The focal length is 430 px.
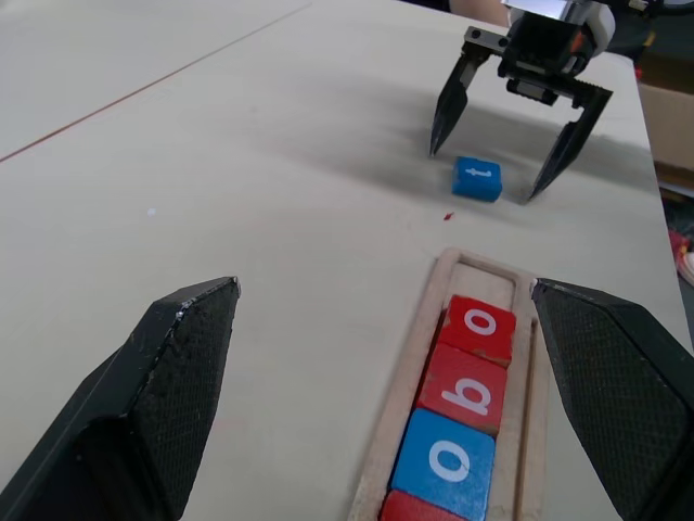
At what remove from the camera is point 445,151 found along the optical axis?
315mm

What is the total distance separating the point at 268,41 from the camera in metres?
0.421

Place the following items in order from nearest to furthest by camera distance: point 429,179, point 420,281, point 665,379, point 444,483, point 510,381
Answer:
point 665,379, point 444,483, point 510,381, point 420,281, point 429,179

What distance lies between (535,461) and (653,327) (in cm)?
10.6

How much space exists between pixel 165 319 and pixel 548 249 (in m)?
0.230

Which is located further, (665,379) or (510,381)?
(510,381)

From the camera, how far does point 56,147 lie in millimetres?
255

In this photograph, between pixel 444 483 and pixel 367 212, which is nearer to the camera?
pixel 444 483

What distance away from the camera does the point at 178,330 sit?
71mm

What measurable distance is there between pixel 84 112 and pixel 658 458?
343 millimetres

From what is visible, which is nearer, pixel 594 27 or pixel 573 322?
pixel 573 322

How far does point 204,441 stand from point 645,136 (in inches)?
17.50

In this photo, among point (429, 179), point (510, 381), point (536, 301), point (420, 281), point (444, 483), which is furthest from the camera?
point (429, 179)

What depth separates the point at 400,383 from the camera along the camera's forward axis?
0.574 ft

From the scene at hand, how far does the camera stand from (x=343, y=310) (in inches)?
7.88

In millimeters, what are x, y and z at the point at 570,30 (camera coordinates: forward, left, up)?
(241, -128, 133)

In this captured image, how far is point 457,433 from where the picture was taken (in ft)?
0.513

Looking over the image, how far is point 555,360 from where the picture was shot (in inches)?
3.47

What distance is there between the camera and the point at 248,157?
10.74 inches

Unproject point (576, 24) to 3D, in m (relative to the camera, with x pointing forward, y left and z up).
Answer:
(0.237, -0.129, 0.134)

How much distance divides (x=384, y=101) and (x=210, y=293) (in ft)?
1.023

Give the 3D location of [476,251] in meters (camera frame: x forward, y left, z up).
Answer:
(0.241, -0.073, 0.006)

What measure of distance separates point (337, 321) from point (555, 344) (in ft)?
0.393
